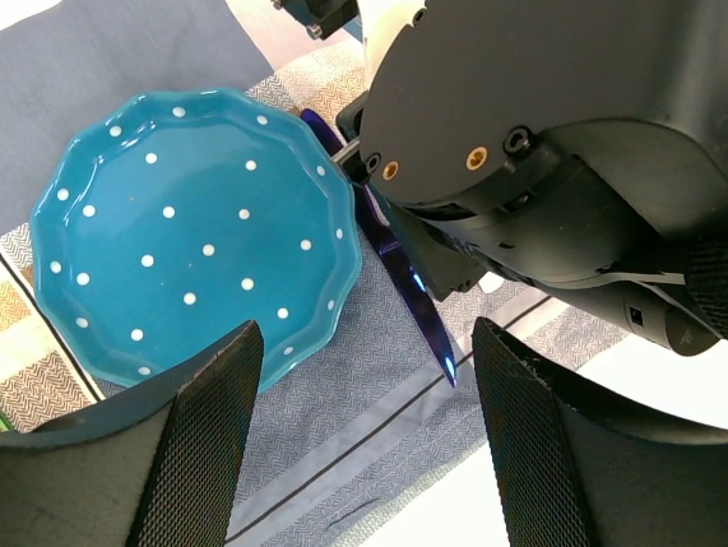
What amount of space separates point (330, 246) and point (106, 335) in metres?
0.141

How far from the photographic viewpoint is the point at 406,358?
315mm

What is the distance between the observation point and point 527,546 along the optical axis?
101 millimetres

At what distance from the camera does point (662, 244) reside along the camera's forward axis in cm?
9.6

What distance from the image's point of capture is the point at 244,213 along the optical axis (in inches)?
12.10

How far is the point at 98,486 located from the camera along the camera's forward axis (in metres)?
0.062

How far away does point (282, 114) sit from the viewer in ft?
1.006

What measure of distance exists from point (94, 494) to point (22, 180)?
0.303m

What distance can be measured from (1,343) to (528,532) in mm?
307

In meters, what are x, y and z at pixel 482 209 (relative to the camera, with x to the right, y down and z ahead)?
(0.021, -0.011, 0.088)

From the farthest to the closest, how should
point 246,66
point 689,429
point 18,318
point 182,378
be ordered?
point 246,66, point 18,318, point 182,378, point 689,429

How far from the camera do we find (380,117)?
0.108 m

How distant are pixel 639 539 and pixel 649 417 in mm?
21

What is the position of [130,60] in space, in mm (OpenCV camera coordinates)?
(-147, -134, 312)

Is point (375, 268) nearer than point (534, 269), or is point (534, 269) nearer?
point (534, 269)

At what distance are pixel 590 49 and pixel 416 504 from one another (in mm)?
298

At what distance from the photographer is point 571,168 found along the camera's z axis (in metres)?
0.078

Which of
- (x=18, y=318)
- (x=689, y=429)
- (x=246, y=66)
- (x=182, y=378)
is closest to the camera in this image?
(x=689, y=429)

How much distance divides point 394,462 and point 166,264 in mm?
183

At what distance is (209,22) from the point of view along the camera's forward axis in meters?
0.321

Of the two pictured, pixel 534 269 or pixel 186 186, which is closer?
pixel 534 269

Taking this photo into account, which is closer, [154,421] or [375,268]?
[154,421]

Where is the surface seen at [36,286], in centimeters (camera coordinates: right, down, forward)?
(-18.4, 0.7, 28.0)
